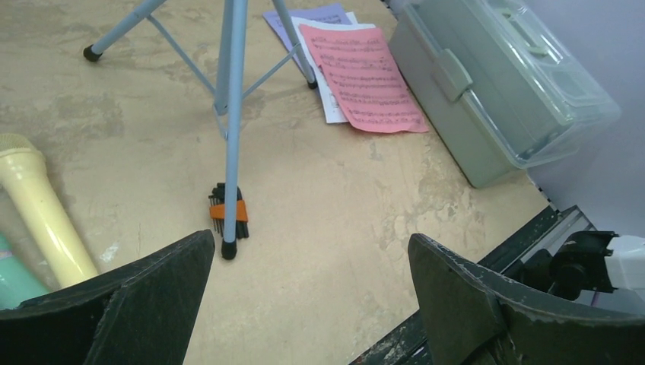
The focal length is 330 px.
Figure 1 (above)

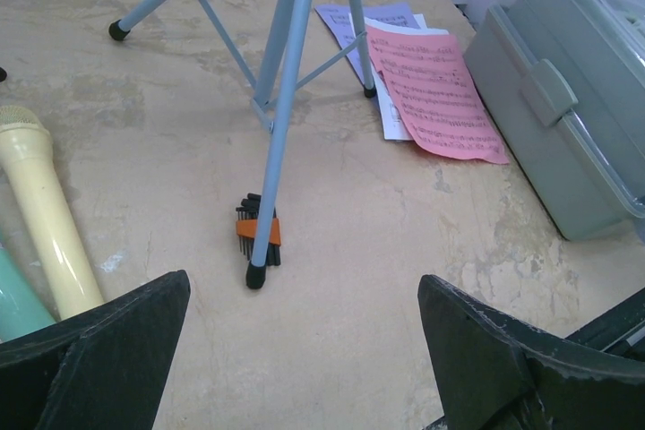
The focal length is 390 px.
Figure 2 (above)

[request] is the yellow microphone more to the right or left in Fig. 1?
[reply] Left
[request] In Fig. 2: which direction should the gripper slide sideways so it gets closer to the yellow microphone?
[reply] Left
